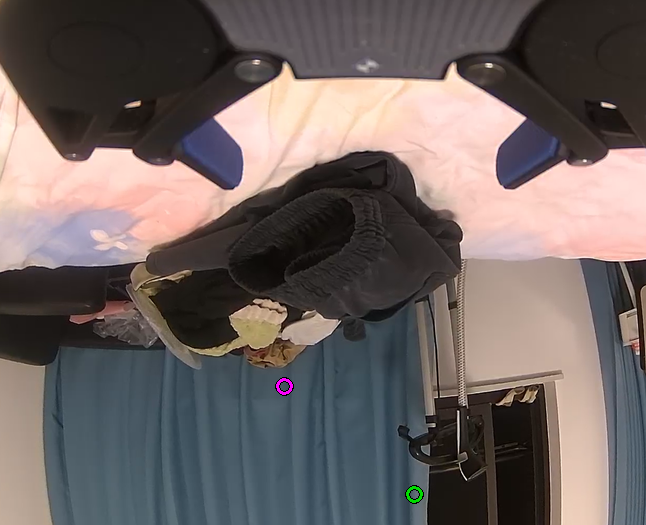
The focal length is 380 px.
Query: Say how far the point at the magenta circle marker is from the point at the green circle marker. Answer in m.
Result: 0.66 m.
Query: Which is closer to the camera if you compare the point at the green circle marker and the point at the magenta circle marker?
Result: The point at the green circle marker.
